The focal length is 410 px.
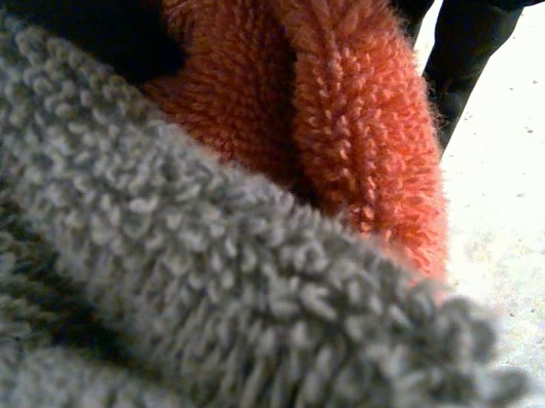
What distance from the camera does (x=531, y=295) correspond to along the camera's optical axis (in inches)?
19.62

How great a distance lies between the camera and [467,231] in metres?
0.515

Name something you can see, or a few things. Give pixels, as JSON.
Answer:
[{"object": "grey fleece cloth", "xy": [149, 305]}]

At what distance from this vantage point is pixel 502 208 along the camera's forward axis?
1.684ft

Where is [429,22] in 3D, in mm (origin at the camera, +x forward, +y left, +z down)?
(545, -211, -245)

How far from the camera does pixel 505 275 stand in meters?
0.504

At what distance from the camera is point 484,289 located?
50.5 cm

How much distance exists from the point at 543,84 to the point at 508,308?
29.2 centimetres

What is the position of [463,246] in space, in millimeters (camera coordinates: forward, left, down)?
(514, -242, 54)

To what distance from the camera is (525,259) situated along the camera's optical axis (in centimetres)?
50.4

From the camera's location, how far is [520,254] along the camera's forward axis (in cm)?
50.5

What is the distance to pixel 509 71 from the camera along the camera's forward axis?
20.91 inches

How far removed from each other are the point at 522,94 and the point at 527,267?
0.224 metres
